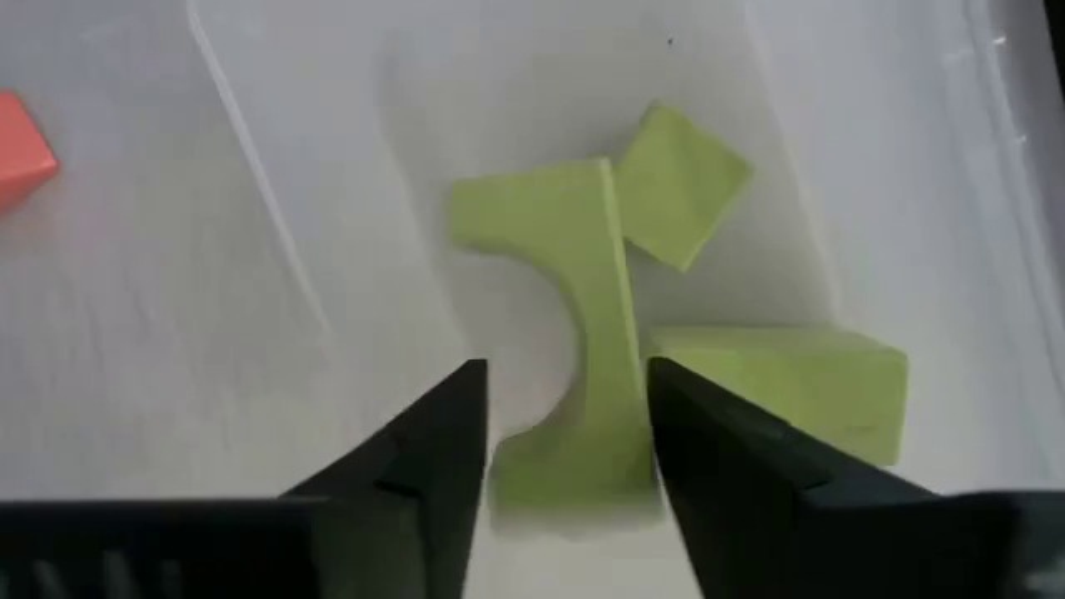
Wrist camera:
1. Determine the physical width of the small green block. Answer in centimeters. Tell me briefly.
Measured across, the small green block comes to 2.9 centimeters.
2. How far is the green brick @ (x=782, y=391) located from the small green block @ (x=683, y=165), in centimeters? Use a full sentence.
Going straight from the green brick to the small green block covers 6.2 centimeters.
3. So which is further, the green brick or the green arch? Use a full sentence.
Of the green brick and the green arch, the more distant from the viewpoint is the green brick.
